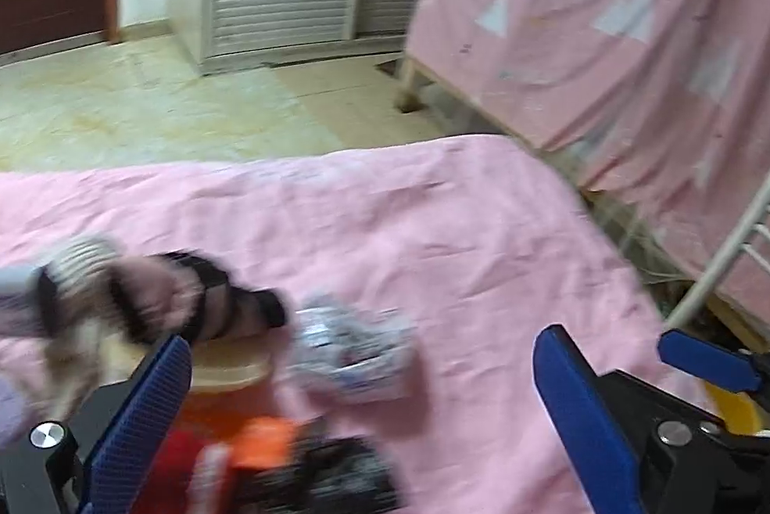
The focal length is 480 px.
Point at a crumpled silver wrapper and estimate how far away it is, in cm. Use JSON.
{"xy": [351, 348], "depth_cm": 22.1}
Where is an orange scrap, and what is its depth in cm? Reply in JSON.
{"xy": [266, 440], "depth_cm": 18.0}
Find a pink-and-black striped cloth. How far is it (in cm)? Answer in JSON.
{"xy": [192, 302], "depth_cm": 18.4}
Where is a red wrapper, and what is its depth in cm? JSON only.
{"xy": [175, 505], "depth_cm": 14.2}
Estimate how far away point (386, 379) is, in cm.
21.1
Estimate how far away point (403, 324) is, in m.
0.246
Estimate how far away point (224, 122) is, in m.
1.756
